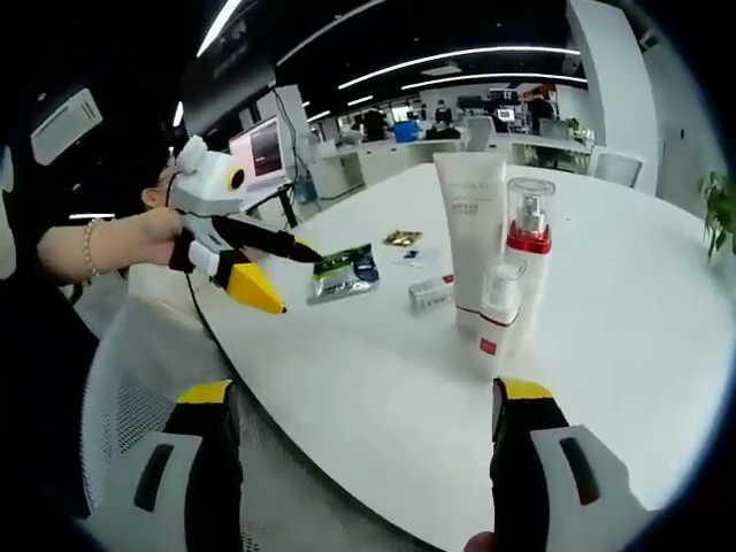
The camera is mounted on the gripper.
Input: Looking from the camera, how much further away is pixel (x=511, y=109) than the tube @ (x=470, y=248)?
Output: 123.2 inches
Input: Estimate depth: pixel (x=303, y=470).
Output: 6.7 inches
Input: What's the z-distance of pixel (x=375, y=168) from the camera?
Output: 111.2 inches
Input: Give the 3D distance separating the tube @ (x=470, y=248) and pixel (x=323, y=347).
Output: 8.1 inches
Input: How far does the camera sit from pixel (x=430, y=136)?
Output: 93.4 inches
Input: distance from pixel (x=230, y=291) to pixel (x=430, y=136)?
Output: 112.8 inches
